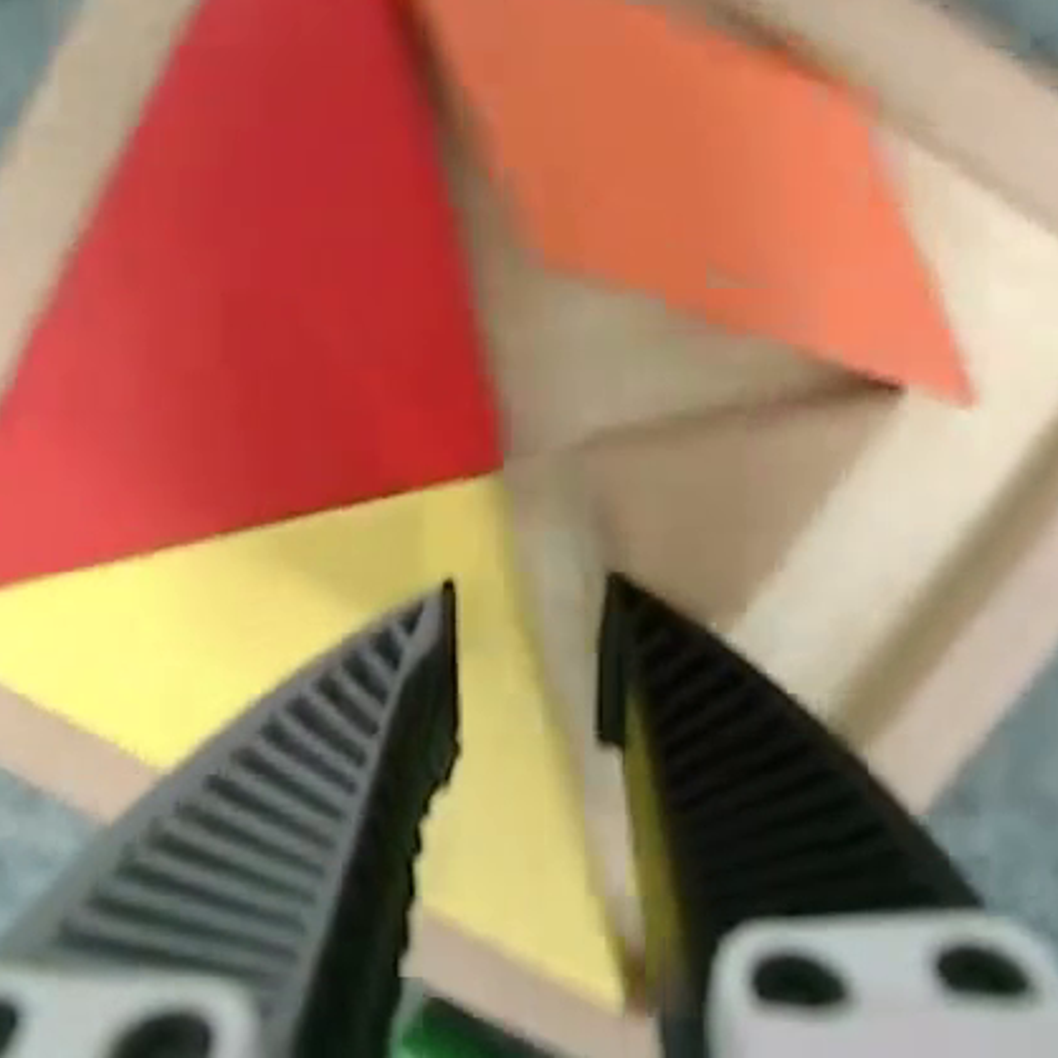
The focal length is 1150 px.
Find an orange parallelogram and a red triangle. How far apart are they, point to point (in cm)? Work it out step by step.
Orange parallelogram: pixel (684, 198), depth: about 10.2 cm
Red triangle: pixel (254, 325), depth: about 10.5 cm
Difference across the image: about 4.0 cm
Depth difference = 10.5 - 10.2 = 0.3 cm
Total distance = sqrt(difference across the image^2 + depth difference^2) = sqrt(4.0^2 + 0.3^2) = 4.0 cm
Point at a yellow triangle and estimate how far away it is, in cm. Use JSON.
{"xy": [254, 666], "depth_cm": 11.9}
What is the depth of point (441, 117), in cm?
10.3
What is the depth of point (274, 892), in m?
0.081
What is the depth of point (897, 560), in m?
0.117
